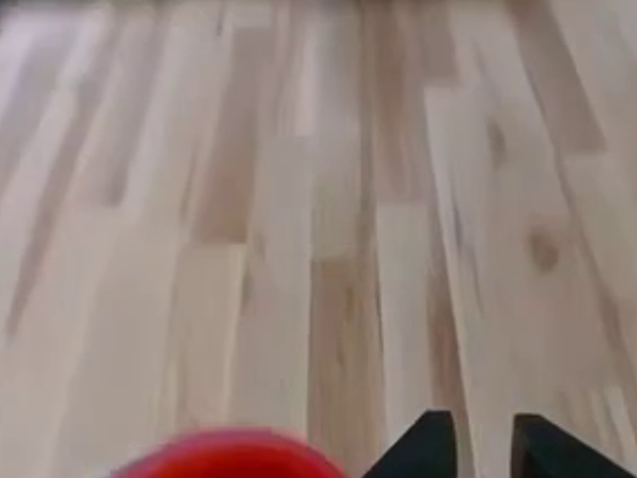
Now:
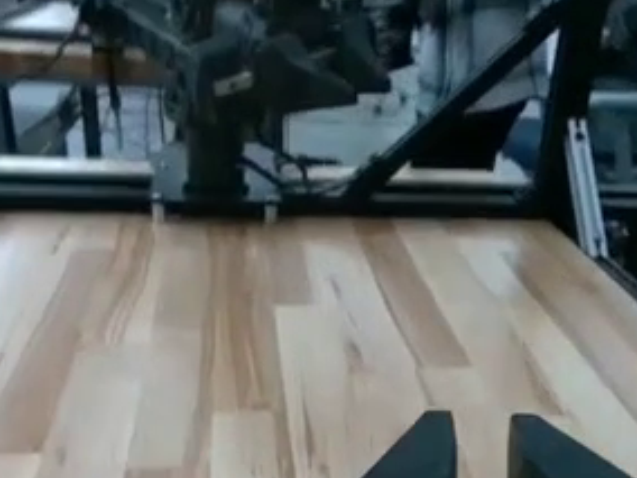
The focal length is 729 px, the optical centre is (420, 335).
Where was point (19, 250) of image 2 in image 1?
[189, 31]
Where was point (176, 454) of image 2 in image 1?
[349, 243]
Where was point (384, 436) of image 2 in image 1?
[523, 226]
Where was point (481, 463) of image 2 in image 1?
[607, 254]
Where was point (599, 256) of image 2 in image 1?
out of view
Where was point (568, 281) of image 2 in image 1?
out of view
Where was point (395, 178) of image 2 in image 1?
out of view
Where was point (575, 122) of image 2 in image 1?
out of view
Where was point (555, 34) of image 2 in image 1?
out of view
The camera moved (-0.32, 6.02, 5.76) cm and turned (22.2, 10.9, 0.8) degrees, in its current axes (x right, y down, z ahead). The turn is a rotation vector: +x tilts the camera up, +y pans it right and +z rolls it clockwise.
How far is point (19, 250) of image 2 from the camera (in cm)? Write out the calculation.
Match in image 1: (189, 31)
Lens distortion: small
Corrected for the turn = (189, 31) rotated by (-22.2, -10.9, -0.8) degrees = (47, 323)
Shift in y = 323 − 250 = 73 px
Pixels from centre = 323 − 335 = -12 px
Depth = (focal length × move down − pixels from centre × move ahead) / shift = (729 × 6.02 − (-12) × 5.76) / 73 = (4388.58 − (-69.12)) / 73 = 4457.7 / 73 = 61.1 cm
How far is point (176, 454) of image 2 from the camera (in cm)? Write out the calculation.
Match in image 1: (349, 243)
Lens distortion: small
Corrected for the turn = (349, 243) rotated by (-22.2, -10.9, -0.8) degrees = (199, 535)
Shift in y = 535 − 454 = 81 px
Pixels from centre = 535 − 335 = 200 px
Depth = (focal length × move down − pixels from centre × move ahead) / shift = (729 × 6.02 − 200 × 5.76) / 81 = (4388.58 − 1152) / 81 = 3236.58 / 81 = 40.0 cm
